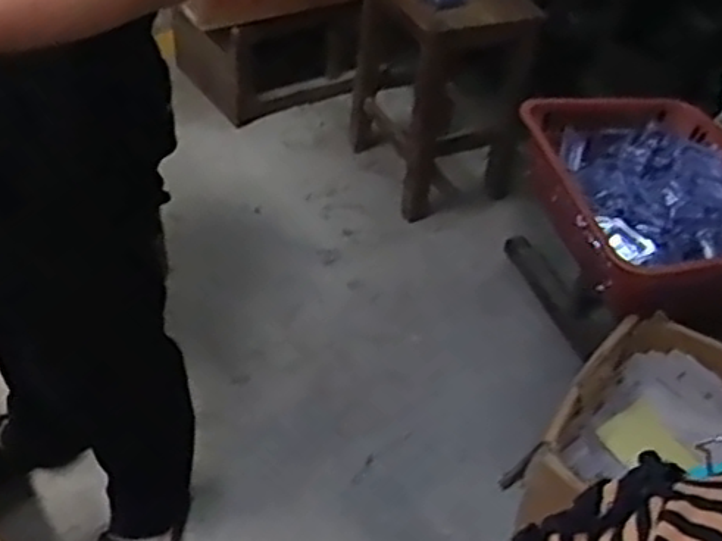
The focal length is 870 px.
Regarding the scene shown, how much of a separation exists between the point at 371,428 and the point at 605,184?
664mm

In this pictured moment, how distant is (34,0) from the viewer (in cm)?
57.2

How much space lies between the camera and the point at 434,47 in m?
1.776

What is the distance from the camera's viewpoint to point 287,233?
195.3 centimetres

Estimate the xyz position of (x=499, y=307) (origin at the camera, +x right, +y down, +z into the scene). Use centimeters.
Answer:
(28.4, 7.7, 178.8)

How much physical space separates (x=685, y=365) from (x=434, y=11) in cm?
87.6

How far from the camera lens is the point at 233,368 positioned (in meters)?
1.639

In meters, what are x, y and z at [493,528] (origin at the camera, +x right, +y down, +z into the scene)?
(0.225, 0.439, 1.479)

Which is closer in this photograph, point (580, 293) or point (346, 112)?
point (580, 293)

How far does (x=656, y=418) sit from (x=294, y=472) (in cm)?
59.9

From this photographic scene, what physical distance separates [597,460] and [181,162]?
1.419 m

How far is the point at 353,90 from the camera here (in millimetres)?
2202

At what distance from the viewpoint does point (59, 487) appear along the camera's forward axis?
1396 mm

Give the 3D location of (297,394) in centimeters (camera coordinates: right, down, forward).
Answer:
(-11.4, 22.5, 158.8)

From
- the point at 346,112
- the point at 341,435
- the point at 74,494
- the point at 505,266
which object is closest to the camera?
the point at 74,494

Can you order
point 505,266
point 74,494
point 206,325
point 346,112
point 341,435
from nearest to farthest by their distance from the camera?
point 74,494 < point 341,435 < point 206,325 < point 505,266 < point 346,112

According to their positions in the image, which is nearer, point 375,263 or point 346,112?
point 375,263

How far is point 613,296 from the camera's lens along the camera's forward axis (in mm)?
1446

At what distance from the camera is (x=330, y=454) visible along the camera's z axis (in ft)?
4.962

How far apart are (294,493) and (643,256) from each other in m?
0.700

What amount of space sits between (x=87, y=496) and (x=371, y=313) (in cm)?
61.2

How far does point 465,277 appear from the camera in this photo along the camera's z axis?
182.9cm
